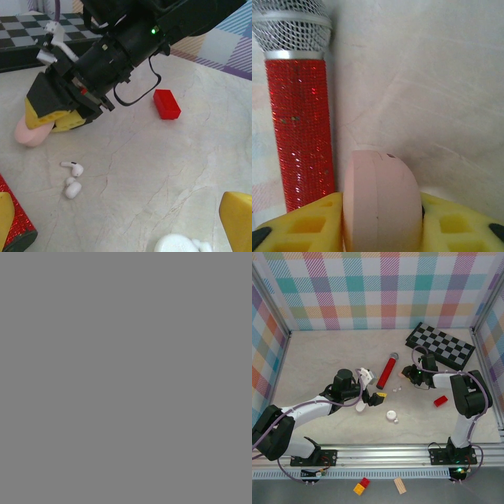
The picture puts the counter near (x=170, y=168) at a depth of 0.31 m.
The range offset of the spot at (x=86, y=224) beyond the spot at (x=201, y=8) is 0.03 m.
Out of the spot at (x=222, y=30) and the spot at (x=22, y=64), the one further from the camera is the spot at (x=222, y=30).
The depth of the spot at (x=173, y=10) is 0.20 m.
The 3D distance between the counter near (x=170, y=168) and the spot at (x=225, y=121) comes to 0.18 m.
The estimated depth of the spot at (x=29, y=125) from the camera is 0.26 m.
